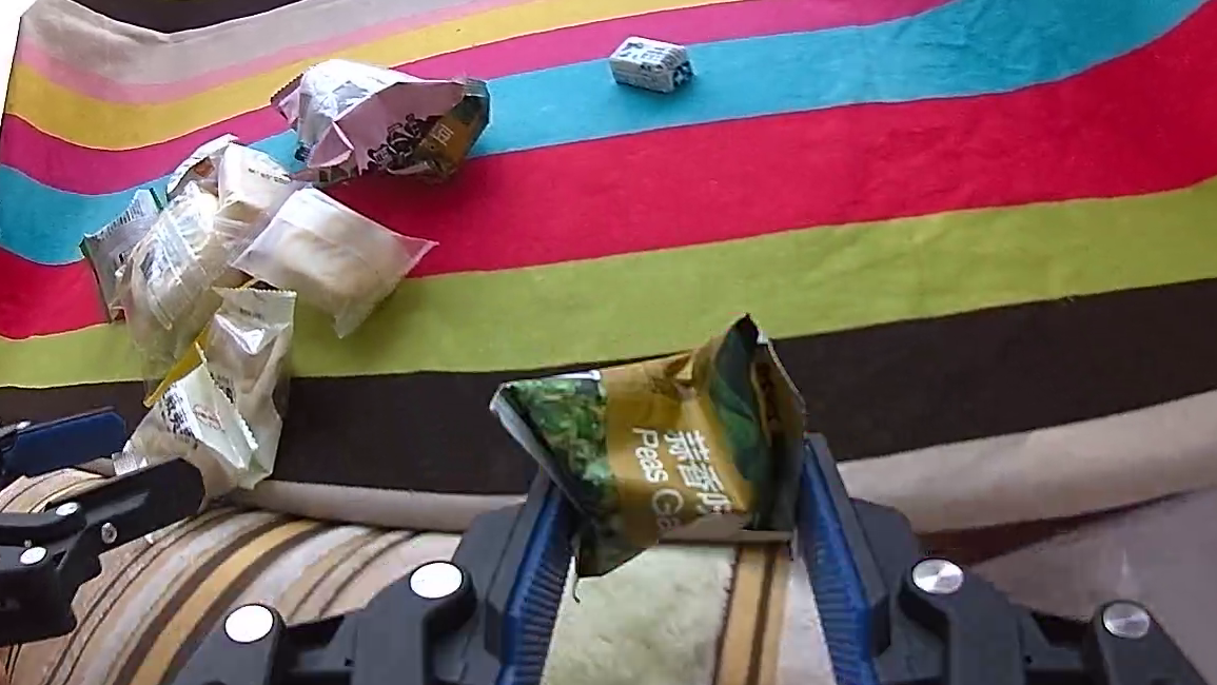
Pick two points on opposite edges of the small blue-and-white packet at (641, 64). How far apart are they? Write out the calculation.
Real span ≈ 3.9 cm
Edge pixels: (609, 58), (692, 74)
Span in pixels = √((692 - 609)² + (74 - 58)²) = 85 px
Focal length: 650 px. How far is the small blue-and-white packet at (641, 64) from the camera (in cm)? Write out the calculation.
Depth = focal length · real span / span in pixels = 650 · 3.9 / 85 = 29.8 cm
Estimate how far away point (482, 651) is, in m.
0.069
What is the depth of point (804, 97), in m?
0.270
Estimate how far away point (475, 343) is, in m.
0.218
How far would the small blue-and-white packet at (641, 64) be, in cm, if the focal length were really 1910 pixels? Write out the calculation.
Depth = focal length · real span / span in pixels = 1910 · 3.9 / 85 = 87.6 cm
